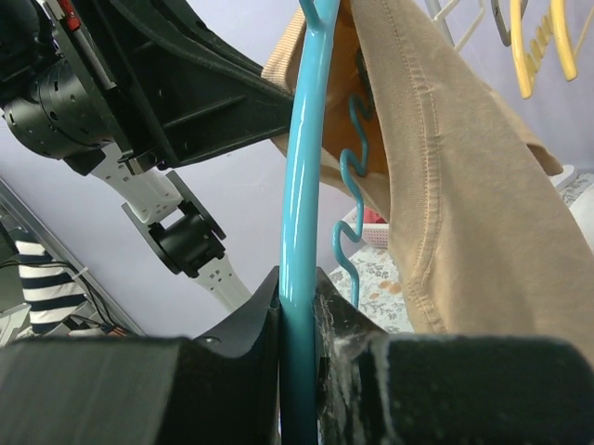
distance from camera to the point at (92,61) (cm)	17.9
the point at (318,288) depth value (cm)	11.5
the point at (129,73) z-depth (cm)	18.3
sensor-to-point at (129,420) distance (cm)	3.0
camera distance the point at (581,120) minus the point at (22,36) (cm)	55.4
